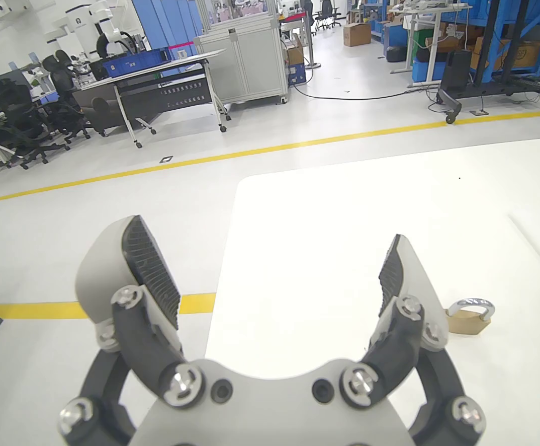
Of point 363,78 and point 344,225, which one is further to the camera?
point 363,78

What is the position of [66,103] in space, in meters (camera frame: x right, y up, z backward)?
(-3.576, 2.091, -4.104)

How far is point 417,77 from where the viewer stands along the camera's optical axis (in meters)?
2.76

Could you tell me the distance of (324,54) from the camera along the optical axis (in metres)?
5.01

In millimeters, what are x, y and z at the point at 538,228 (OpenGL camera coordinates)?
(387, -8, -308)

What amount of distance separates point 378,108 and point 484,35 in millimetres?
1011

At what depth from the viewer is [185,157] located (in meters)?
2.62

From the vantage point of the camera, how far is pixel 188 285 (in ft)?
4.45

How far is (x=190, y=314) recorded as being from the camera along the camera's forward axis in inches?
47.33

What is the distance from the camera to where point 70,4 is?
466.0cm

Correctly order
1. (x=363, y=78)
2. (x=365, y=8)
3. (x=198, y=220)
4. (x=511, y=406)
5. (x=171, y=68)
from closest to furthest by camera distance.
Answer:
(x=511, y=406) < (x=198, y=220) < (x=171, y=68) < (x=363, y=78) < (x=365, y=8)

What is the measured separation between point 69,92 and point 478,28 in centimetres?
583.7

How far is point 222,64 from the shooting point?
9.968ft

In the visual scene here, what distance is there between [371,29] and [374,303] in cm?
716.0

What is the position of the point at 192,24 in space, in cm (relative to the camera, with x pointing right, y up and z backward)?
(-241.0, 616.7, -730.5)

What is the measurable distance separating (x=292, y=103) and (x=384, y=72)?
1.51 m

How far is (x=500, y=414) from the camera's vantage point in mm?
191

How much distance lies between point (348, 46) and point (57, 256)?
20.991 feet

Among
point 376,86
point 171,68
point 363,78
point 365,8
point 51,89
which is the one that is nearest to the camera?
point 171,68

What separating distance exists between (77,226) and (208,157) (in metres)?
1.33

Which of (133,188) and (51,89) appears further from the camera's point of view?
(51,89)

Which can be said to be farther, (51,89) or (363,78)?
(51,89)

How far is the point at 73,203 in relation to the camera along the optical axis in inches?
95.67
